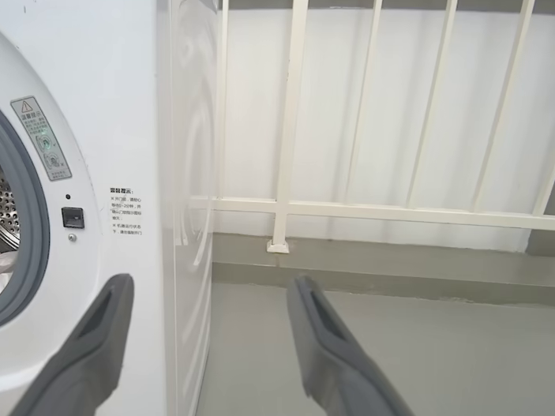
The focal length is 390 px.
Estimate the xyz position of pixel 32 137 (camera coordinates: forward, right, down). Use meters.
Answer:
(0.341, -0.232, -0.070)

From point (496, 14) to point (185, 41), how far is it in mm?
1223

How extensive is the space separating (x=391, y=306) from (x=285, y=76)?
2.575ft

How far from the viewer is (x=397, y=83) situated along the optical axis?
1347 millimetres

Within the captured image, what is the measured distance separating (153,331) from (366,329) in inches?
31.86

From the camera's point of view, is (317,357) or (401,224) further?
(401,224)

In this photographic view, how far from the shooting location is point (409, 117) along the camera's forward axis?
1.372 meters

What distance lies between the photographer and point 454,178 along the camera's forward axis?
1423 millimetres

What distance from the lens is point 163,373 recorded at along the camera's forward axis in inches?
15.78

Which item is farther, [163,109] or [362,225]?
[362,225]

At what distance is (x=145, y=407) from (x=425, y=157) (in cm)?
123.2

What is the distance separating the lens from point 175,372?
448 millimetres

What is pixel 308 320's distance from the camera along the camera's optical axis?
92mm

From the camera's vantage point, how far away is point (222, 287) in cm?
120.6

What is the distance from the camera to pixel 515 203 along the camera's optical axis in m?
1.515

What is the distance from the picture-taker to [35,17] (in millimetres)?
299

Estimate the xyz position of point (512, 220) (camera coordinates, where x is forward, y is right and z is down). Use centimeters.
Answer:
(138.9, 73.5, 4.7)

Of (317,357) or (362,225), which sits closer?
(317,357)

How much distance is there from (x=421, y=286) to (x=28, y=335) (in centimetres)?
114.1

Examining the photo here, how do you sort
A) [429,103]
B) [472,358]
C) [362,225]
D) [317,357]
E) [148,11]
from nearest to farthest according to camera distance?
[317,357], [148,11], [472,358], [429,103], [362,225]

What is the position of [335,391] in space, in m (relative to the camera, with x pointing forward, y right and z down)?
(0.079, 0.012, 0.037)

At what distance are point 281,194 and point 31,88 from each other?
1.027 m

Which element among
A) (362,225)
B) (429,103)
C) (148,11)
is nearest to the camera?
(148,11)
